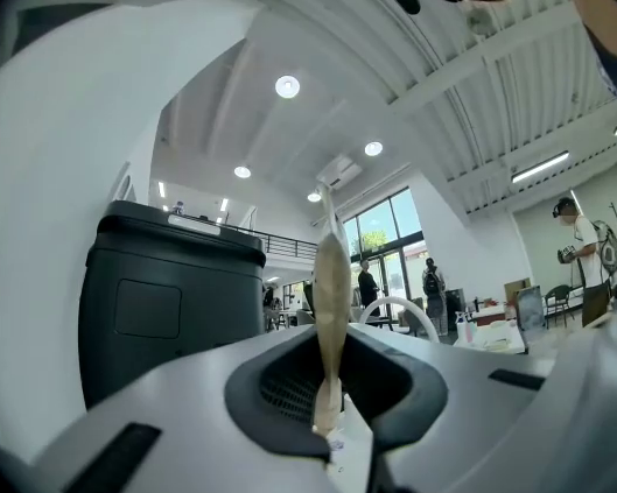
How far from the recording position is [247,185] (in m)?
5.872

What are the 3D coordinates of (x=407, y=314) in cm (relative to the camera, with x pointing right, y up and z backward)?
(110.8, -78.4, -174.3)

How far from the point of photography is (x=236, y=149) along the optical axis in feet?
16.687

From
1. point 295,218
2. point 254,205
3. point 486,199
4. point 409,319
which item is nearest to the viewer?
point 409,319

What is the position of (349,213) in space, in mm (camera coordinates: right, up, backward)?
(1576, 1275, -6618)

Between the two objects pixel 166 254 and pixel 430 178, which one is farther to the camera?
pixel 430 178

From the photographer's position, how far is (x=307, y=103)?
3621 millimetres

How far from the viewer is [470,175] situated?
202.3cm

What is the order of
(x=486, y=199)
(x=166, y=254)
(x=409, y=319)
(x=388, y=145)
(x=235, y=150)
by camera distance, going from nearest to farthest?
(x=166, y=254), (x=409, y=319), (x=486, y=199), (x=388, y=145), (x=235, y=150)

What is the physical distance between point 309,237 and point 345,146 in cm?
377.1

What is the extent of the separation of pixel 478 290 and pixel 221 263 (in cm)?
501.8

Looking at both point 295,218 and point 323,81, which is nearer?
point 323,81

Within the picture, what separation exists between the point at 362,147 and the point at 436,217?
9.816 ft

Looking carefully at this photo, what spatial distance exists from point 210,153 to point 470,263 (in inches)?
323.22

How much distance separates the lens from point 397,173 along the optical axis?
15.360ft

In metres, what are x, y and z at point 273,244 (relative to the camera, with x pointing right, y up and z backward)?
(-1.221, 0.078, -6.115)

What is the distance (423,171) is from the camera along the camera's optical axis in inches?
75.52

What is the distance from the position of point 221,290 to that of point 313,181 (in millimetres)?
6240

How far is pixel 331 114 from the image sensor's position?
12.555 ft

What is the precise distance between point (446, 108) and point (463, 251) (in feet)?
11.869

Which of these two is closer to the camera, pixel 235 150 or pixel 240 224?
pixel 235 150

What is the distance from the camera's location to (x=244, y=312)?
48.3 cm

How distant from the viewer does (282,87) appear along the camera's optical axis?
283.8 cm
